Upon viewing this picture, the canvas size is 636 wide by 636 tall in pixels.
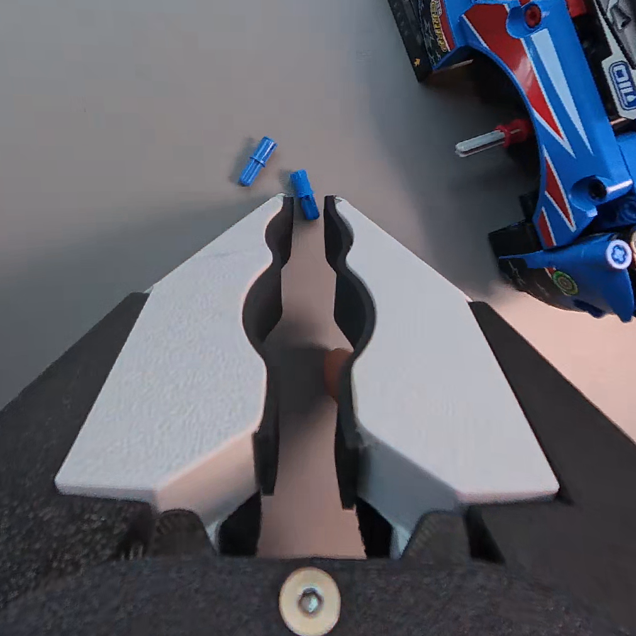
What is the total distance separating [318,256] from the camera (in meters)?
0.156

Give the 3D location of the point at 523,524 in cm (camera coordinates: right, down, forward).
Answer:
(2.4, 2.3, 6.4)

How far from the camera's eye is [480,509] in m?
0.066

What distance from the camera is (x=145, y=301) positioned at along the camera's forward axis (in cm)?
9.4

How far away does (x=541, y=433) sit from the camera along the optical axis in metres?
0.074

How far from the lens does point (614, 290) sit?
0.132m

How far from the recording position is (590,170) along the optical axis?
0.126 metres

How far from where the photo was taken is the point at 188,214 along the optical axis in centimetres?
14.6

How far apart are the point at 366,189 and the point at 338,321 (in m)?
0.058

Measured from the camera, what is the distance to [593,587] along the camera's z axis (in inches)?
2.34

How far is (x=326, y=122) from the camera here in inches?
6.08

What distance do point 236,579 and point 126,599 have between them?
1.1cm

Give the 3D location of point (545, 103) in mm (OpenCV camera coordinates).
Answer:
(59, -56, 125)

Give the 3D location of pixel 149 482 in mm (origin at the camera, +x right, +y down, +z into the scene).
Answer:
(-21, 20, 67)
